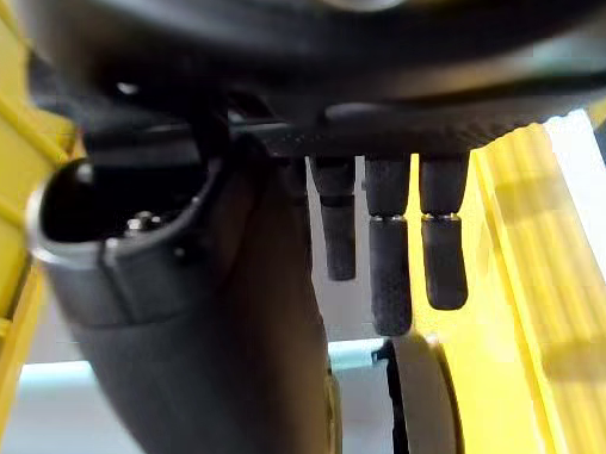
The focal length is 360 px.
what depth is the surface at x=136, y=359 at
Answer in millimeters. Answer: 52
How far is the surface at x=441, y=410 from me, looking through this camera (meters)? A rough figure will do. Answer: 0.29
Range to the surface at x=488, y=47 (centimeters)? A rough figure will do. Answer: 4
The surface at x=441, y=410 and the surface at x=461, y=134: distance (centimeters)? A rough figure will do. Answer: 29
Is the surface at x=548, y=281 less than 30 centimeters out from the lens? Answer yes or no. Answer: yes
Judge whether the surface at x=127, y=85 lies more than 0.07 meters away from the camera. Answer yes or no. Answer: no
